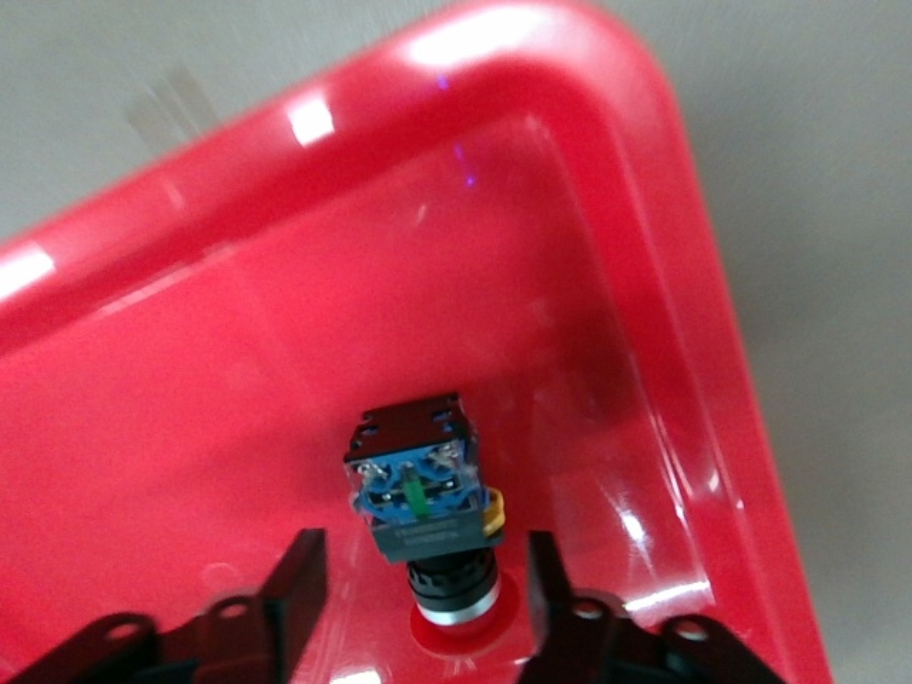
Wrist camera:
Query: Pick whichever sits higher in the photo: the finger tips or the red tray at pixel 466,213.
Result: the red tray at pixel 466,213
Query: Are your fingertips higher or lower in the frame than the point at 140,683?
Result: higher
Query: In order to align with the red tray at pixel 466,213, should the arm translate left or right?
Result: right
